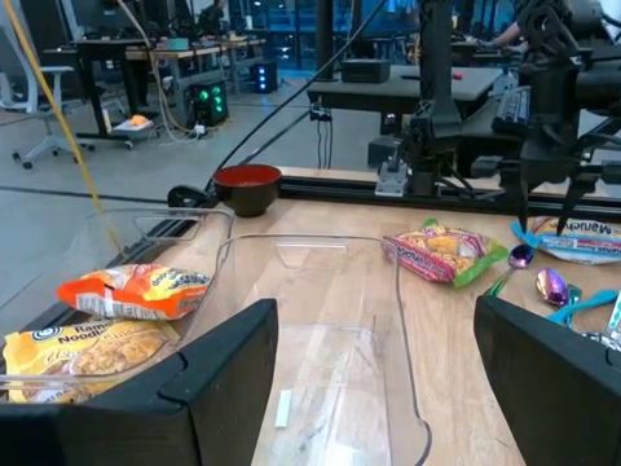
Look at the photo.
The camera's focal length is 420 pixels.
Input: Report the depth value at point (141, 39). Report lengths in inches. Digits only.
Output: 157.6
Input: Give an estimate of the distance between point (315, 271) and the bin wall at (197, 246). Report lengths in inches. Digits only.
Output: 7.4
Input: I need to know which of point (582, 79) and the bin wall at (197, 246) is farther from the camera.
Output: bin wall at (197, 246)
Input: Along the viewing direction, how far away is point (590, 180) in inches? Digits only.
Output: 18.5
Input: Which object, point (342, 106) or point (114, 197), has more distance to the camera?
Output: point (114, 197)
Input: How far from the camera would you say point (315, 271) is in inches? Digits only.
Output: 22.0
Input: Please report the distance between the lens and point (476, 421). Report lengths in inches. Digits only.
Output: 13.4
Input: Not the pixel distance, the real one: how far is point (476, 421) from point (582, 79) in inches? Digits only.
Output: 14.2
